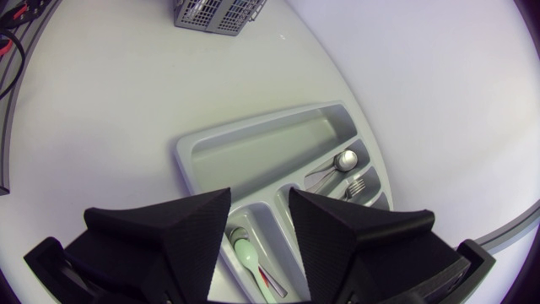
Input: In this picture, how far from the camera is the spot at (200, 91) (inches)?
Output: ~10.4 in.
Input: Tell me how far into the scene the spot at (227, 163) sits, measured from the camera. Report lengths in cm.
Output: ~24.0 cm.
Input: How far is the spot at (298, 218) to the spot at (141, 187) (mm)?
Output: ~161 mm.
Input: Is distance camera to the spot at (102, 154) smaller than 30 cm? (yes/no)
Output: Yes.
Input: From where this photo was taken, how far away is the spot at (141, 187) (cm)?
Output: ~16.9 cm.
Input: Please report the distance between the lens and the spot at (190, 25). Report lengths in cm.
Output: ~29.5 cm.
